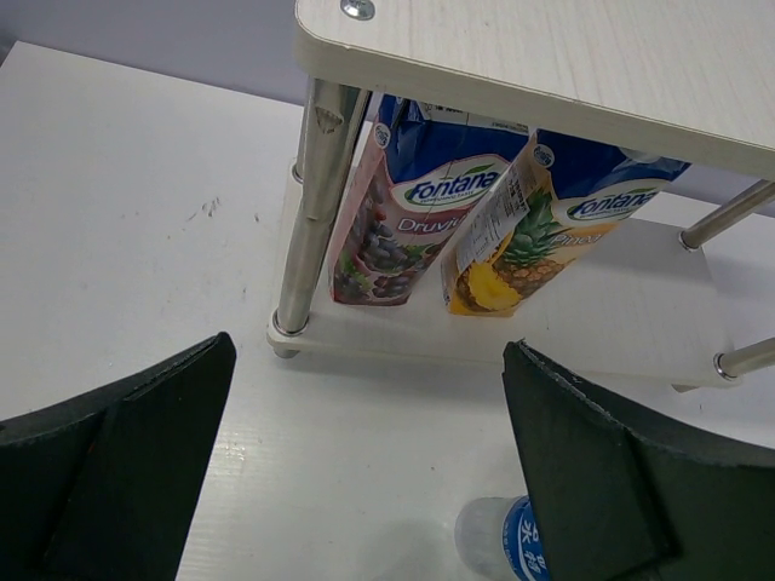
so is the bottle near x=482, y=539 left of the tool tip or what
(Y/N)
N
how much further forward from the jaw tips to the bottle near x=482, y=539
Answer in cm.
2.0
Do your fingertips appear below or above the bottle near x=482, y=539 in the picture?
above
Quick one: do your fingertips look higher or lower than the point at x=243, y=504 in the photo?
higher
